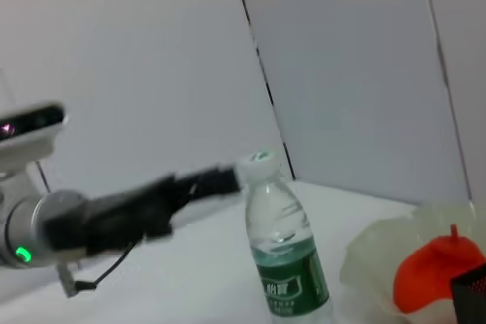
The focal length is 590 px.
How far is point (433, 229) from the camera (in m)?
0.614
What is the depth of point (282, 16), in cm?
91.3
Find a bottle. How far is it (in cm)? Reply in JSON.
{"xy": [281, 239], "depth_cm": 52.7}
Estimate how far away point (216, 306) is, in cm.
68.3
